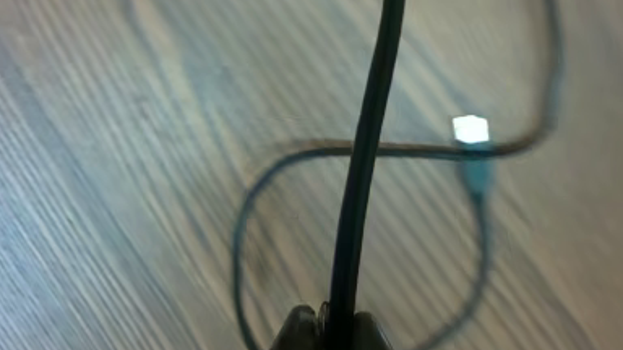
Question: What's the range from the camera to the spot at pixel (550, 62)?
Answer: 28.2 cm.

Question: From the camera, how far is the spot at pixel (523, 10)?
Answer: 27.7 cm.

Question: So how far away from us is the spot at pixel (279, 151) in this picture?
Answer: 28.1 cm.

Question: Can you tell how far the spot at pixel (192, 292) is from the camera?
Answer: 29.0 cm.

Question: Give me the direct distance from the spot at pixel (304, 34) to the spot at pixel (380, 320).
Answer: 16.3 cm.

